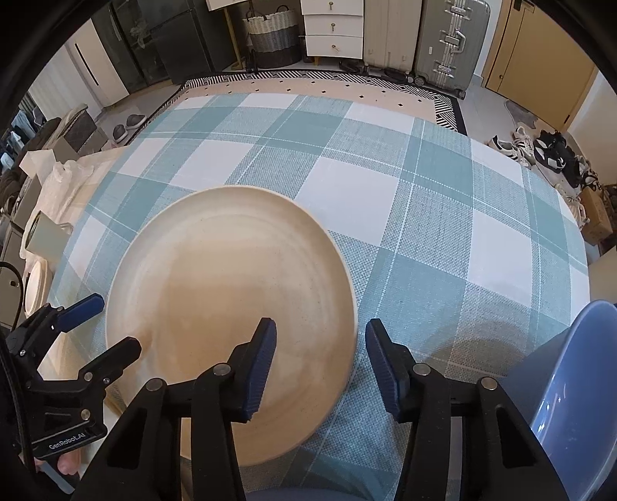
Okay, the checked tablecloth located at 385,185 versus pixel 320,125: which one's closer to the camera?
The checked tablecloth located at 385,185

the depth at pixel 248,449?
About 11.3 cm

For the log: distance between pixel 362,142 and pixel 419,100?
About 127.3 cm

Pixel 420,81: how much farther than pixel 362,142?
About 84.0 cm

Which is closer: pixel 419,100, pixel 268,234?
Pixel 268,234

